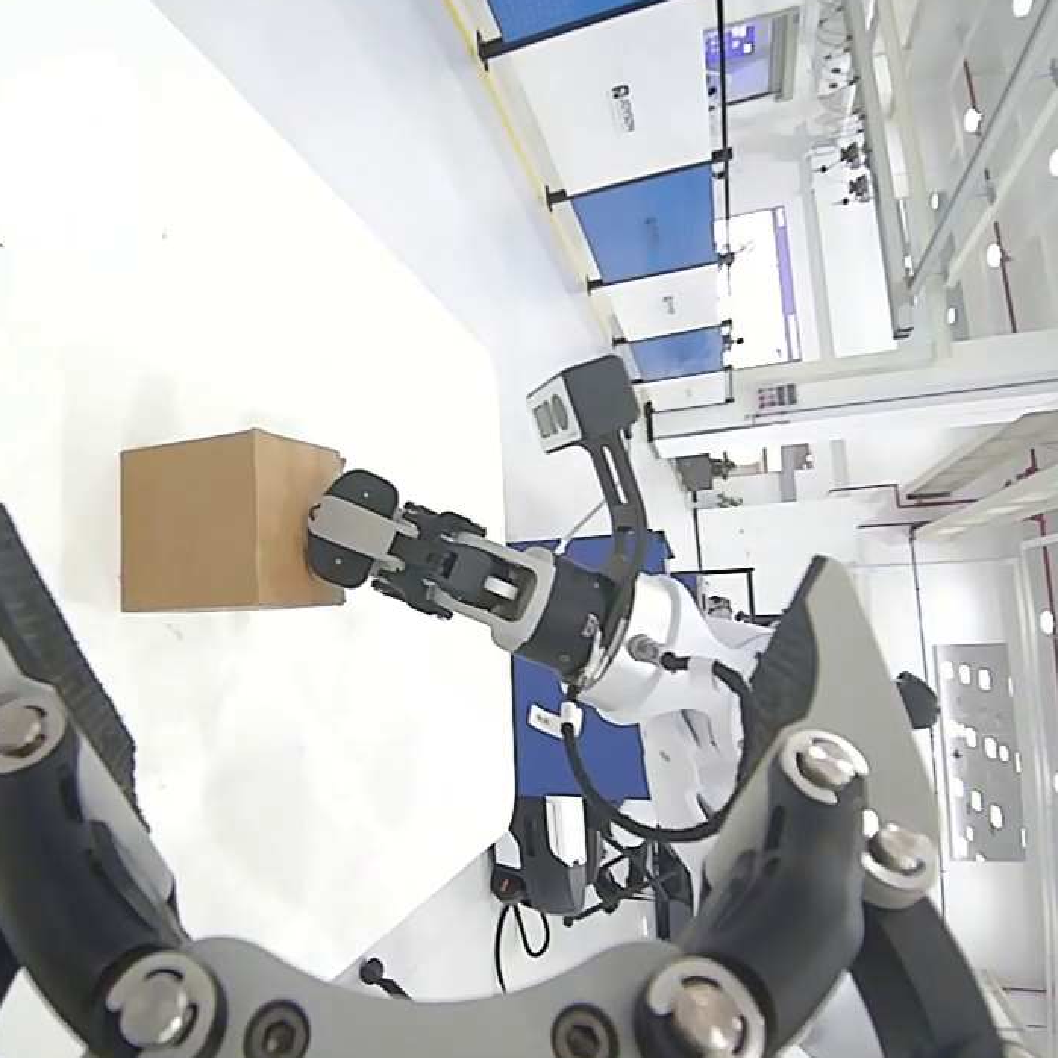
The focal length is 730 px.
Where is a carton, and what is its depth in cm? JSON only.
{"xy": [208, 526], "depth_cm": 33.3}
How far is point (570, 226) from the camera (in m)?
4.668
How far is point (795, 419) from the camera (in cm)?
553.2
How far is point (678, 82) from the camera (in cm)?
362.1
